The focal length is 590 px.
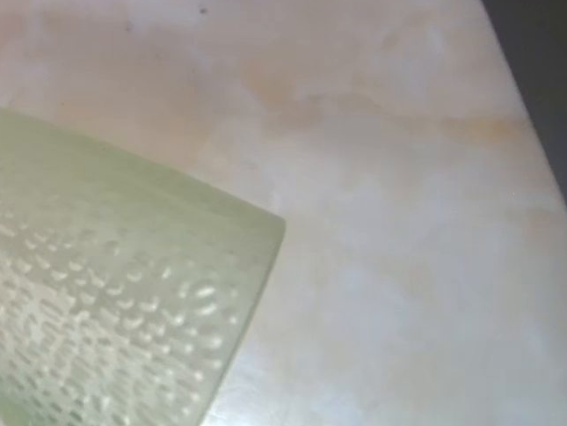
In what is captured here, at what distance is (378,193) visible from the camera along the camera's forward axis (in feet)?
0.619

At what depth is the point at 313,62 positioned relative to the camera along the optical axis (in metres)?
0.180

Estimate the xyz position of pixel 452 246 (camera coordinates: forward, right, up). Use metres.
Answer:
(0.193, 0.042, -0.008)

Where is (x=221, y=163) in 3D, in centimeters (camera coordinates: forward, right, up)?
(18.2, -1.9, 1.4)

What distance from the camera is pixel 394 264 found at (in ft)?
0.632

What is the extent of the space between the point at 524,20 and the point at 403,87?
0.134 feet

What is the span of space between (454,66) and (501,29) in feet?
0.089

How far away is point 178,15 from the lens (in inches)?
6.81

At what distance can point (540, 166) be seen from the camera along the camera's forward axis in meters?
0.192

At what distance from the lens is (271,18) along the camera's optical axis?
176mm

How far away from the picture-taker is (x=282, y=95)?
18.1cm

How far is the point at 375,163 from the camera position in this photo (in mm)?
187

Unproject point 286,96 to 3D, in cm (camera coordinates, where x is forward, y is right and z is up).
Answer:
(18.1, -0.1, 3.1)

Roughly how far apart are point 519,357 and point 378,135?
68mm

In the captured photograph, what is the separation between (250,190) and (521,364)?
0.084m

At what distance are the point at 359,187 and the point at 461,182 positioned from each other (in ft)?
0.082

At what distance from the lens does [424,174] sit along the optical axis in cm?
18.9

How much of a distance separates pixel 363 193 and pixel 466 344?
0.157 feet
